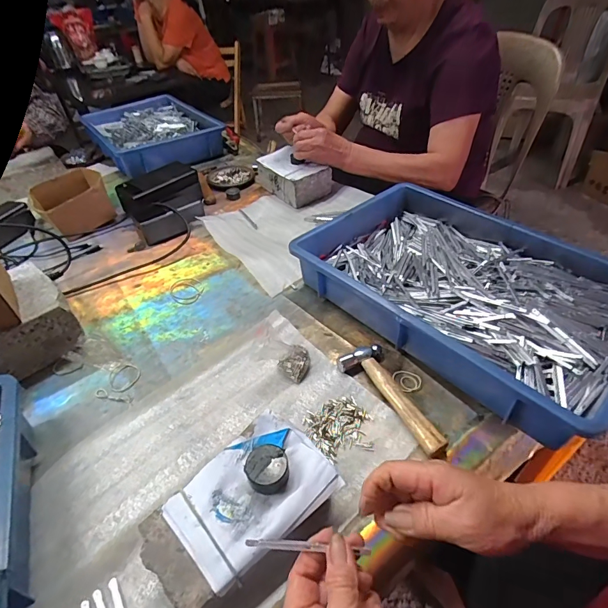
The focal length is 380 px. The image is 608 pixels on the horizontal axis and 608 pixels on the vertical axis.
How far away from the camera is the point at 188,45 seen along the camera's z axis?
174.8 centimetres

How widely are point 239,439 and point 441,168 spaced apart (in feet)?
2.107

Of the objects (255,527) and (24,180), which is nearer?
(255,527)

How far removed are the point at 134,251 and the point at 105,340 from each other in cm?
22.2

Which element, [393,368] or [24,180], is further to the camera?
[24,180]

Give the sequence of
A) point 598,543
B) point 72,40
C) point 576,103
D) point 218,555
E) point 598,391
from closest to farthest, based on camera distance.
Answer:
point 598,543, point 218,555, point 598,391, point 576,103, point 72,40

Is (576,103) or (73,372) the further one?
(576,103)

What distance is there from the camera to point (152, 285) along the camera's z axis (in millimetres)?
626

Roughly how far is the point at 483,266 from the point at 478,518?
15.03 inches

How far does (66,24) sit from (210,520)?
2258 millimetres

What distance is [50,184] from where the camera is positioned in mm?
768

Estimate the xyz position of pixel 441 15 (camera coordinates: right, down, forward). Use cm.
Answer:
(22.1, -46.5, 61.5)

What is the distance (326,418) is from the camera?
1.449ft

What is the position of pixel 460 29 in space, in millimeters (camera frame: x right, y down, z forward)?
(272, -477, 663)

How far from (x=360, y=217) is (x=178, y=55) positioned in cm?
166.9

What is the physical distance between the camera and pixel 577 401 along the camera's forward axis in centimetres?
40.0

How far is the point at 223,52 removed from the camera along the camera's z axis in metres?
2.015

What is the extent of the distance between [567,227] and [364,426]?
4.899 feet

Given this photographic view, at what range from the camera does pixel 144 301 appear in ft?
1.968

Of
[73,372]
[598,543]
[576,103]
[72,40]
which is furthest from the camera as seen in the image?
[72,40]

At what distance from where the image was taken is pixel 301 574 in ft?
0.884

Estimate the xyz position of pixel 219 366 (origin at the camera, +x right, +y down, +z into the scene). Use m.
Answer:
(-0.110, 0.081, 0.495)

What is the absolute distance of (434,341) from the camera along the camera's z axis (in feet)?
1.425
